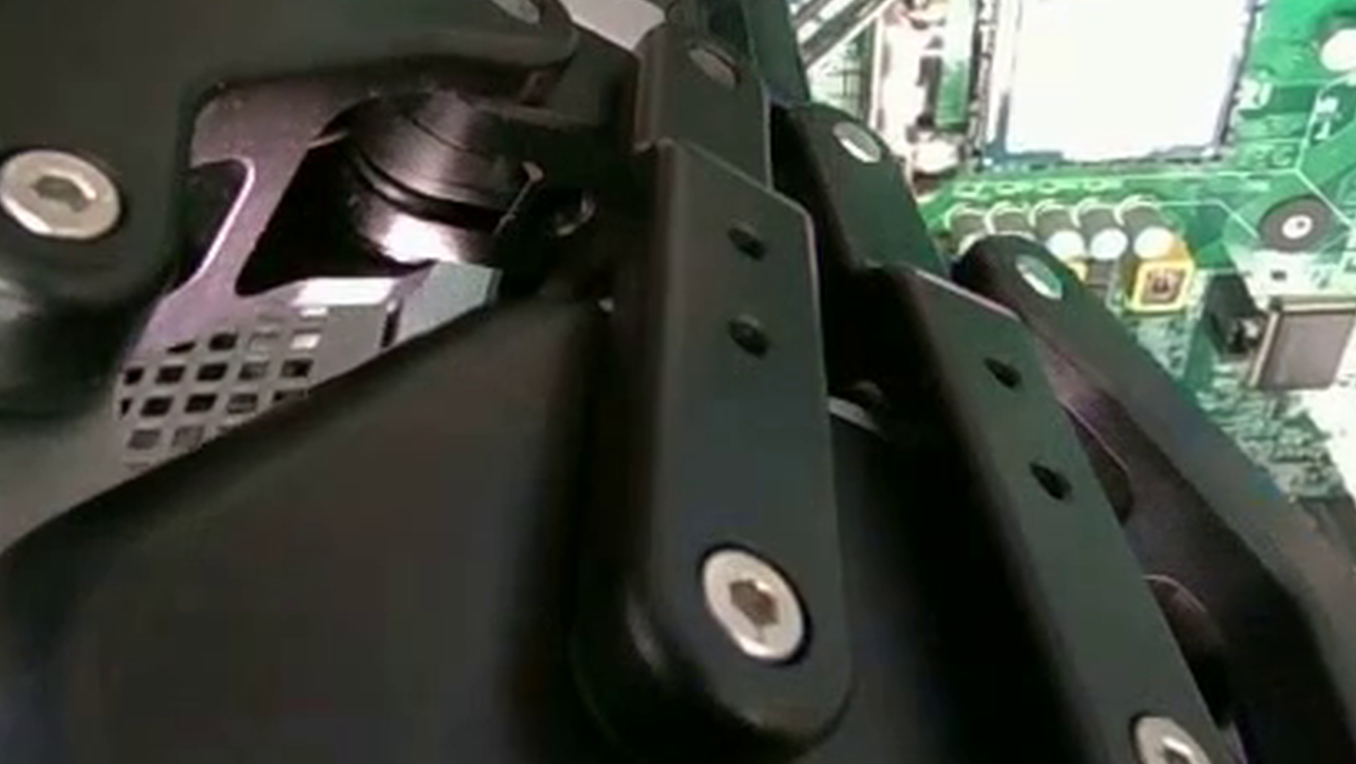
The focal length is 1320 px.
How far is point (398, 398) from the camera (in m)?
0.079
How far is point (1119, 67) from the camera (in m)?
0.202
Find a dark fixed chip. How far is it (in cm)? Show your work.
Position in the image: (1308, 332)
Opposite edges: (1265, 343), (1347, 343)
Apparent span = 1347 - 1265 = 82 px
True span: about 1.5 cm
Depth = focal length * true span / apparent span = 1320 * 1.5 / 82 = 24.1 cm
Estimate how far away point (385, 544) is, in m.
0.070
